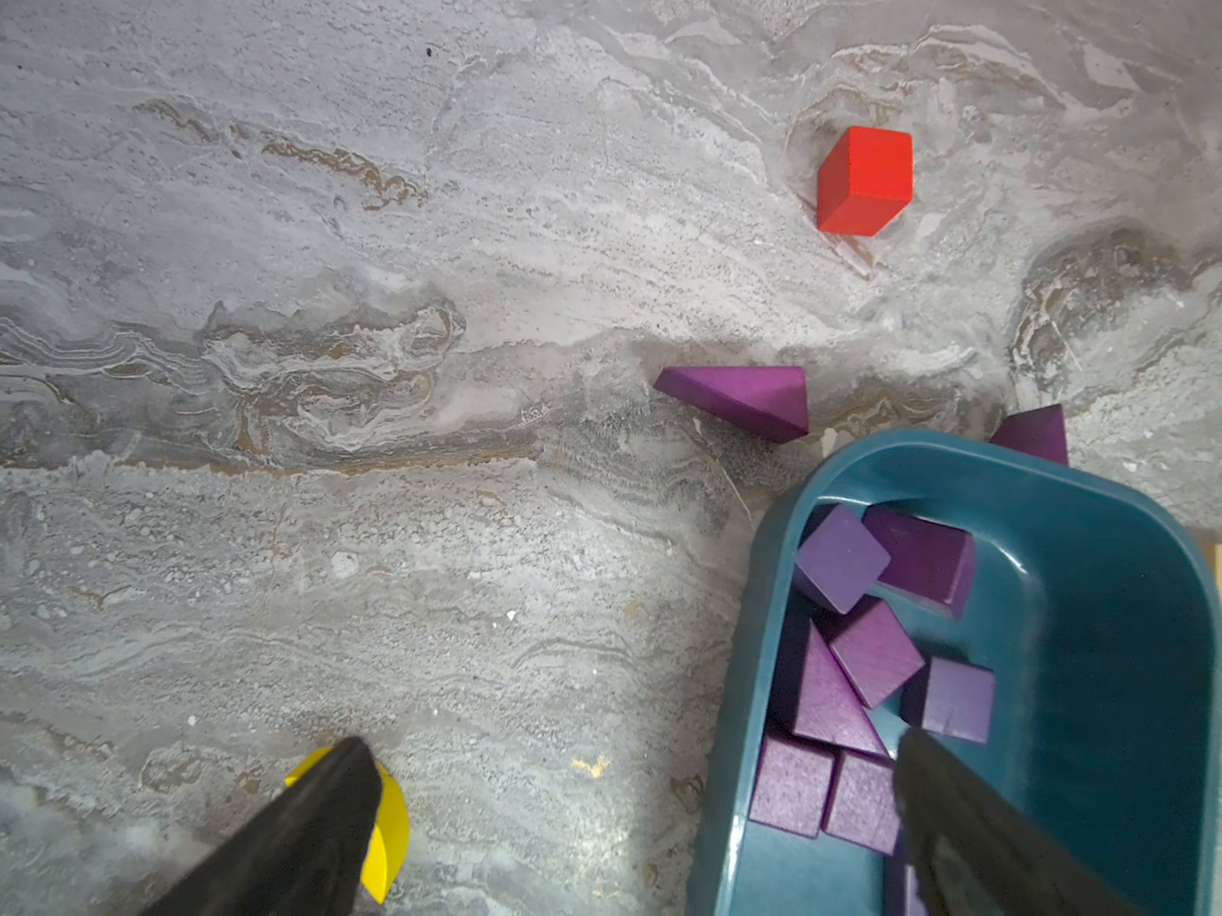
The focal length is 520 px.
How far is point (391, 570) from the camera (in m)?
0.213
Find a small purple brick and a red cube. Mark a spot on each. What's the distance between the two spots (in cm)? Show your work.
Small purple brick: pixel (842, 560), depth ≈ 20.1 cm
Red cube: pixel (868, 165), depth ≈ 22.1 cm
Difference in the image plane ≈ 15.4 cm
Depth difference = 22.1 − 20.1 = 2.0 cm
Total distance = √(difference in the image plane² + depth difference²) = √(15.4² + 2.0²) = 15.5 cm
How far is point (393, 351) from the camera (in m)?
0.221
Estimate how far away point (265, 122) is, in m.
0.225
